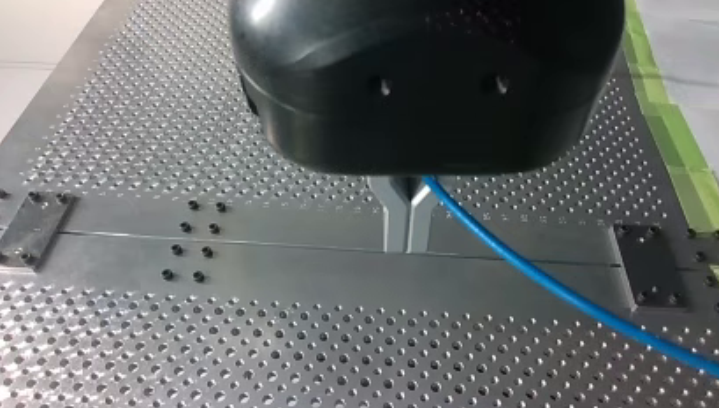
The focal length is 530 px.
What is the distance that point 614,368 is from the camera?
46.1cm

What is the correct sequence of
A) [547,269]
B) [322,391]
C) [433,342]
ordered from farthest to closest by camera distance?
[547,269] → [433,342] → [322,391]

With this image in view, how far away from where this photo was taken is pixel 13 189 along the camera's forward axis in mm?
595

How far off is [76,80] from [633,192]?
714mm

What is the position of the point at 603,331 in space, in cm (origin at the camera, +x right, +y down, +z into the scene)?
(22.3, 11.6, 48.3)

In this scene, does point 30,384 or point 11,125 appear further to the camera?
point 11,125

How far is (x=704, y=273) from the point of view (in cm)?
52.5

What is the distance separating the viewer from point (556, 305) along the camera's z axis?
0.50 m

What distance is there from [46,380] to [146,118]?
34.1cm

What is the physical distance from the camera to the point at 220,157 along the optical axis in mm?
631

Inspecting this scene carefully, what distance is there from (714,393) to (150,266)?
523 millimetres

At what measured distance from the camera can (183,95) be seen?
0.71 m

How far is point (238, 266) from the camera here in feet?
1.73

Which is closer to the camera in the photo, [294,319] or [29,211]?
[294,319]

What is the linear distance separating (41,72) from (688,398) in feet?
2.81

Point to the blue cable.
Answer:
(551, 282)

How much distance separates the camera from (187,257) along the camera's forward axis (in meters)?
0.54

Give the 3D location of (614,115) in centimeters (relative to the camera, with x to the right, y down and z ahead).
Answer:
(32.5, -11.3, 68.6)
